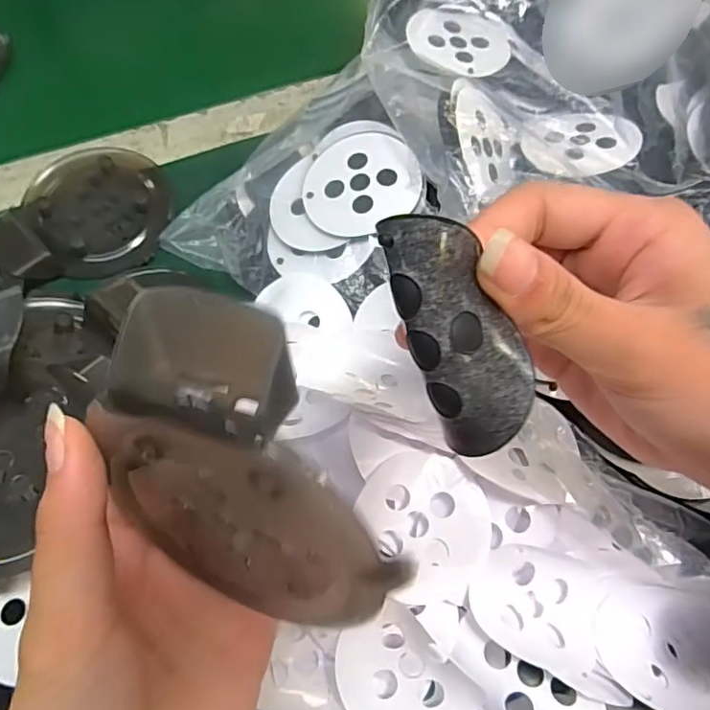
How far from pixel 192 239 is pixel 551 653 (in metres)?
0.273

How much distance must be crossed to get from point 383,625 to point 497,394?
0.455ft

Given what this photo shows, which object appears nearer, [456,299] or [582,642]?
[456,299]

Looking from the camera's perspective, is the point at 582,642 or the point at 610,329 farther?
the point at 582,642

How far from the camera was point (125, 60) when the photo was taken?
0.778 metres

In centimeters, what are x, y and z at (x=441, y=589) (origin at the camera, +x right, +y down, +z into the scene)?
(3.6, 9.8, 23.1)

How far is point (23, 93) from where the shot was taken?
2.460 feet

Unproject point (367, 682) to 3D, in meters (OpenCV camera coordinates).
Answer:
(0.006, 0.134, 0.228)

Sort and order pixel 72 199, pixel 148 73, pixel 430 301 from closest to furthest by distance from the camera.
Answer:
pixel 430 301, pixel 72 199, pixel 148 73

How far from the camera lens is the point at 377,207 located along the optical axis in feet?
0.922

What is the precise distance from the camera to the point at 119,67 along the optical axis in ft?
2.572

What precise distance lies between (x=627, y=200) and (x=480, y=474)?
128 millimetres

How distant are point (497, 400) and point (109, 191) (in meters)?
0.300

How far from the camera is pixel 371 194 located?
0.283 metres

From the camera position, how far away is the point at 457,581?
230 millimetres

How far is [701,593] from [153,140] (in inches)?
15.43

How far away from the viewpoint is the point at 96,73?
0.776 m

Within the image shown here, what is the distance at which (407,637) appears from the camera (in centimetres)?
23.0

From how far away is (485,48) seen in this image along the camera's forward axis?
0.329 meters

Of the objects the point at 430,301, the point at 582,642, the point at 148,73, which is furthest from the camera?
the point at 148,73

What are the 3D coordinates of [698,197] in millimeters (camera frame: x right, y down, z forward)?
(168, -76, 271)

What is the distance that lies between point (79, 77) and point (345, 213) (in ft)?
2.231
